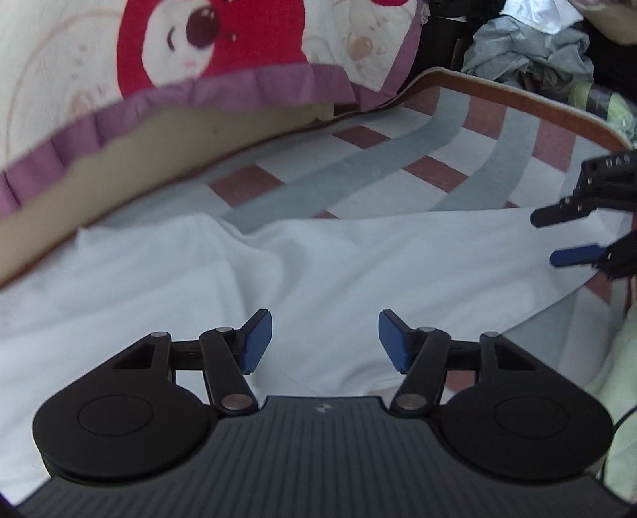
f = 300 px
Q1. Which is more close to camera, the bear-print quilt seen at (x=207, y=52) or the checked sheet seen at (x=402, y=175)?
A1. bear-print quilt

Q2. What depth would a depth sensor at the camera report for the point at (x=425, y=157)? Measure in inches. Leave out the unit.
A2. 17.2

Q3. What's the depth of the point at (x=288, y=281) in this frame? Measure in inches. Leave out the unit.
A3. 10.4

Q4. Distance of the point at (x=354, y=297) from the lens? Measure in inches. Leave out the unit.
A4. 10.0

Q5. Which has the larger depth value, the point at (x=335, y=190) or the white garment seen at (x=247, y=275)?
A5. point at (x=335, y=190)

Q6. what is distance between the checked sheet seen at (x=402, y=175) and the white garment seen at (x=247, y=275)
Measure in inches. Leave out the unit.
A6. 10.0

Q7. Okay, the point at (x=118, y=338) versus the point at (x=112, y=244): which one's closer to the camera?
A7. point at (x=118, y=338)

Q8. How far does the camera sit from the point at (x=234, y=24)? Measure in inches. Leave out the unit.
A8. 8.5

